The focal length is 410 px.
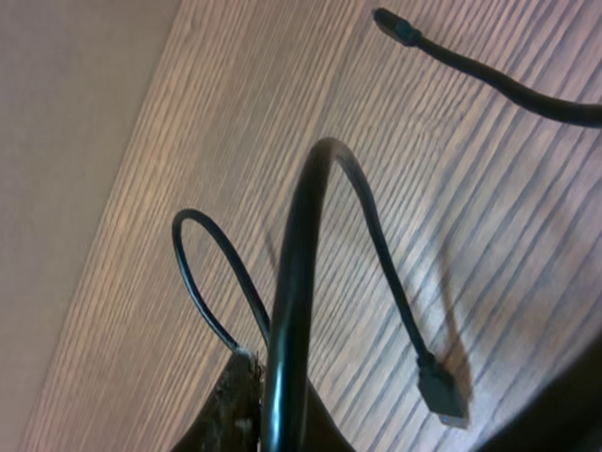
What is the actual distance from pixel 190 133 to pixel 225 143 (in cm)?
3.7

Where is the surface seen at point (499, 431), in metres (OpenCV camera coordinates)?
(0.089, 0.092, 0.188)

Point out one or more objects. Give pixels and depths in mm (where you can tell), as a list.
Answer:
- cable [190, 280]
- black plug [443, 392]: 202 mm
- thick black wire [297, 289]

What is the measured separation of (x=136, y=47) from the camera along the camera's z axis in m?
0.313

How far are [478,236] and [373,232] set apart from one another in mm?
52

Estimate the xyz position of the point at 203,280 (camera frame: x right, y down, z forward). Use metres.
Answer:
(-0.069, 0.039, 0.284)

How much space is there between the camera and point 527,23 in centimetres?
19.5

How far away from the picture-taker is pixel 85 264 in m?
0.357

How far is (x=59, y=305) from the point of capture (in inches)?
14.21

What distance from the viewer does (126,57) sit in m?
0.310

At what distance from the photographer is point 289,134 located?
0.257 metres

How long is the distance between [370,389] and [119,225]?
24.0 centimetres

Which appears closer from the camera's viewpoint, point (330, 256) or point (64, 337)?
point (330, 256)

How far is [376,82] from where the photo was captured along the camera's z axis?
0.753ft

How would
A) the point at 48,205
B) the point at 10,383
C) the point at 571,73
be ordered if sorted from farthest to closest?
the point at 10,383 → the point at 48,205 → the point at 571,73

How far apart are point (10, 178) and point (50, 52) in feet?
0.313

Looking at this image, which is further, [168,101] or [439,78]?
[168,101]

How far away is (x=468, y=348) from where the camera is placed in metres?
0.199
